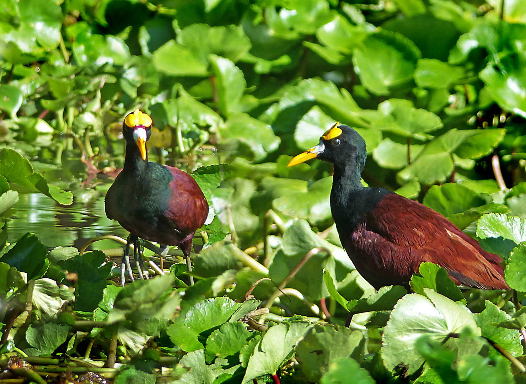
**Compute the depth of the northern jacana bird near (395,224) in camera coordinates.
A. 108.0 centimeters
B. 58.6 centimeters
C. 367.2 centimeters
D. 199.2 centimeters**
B

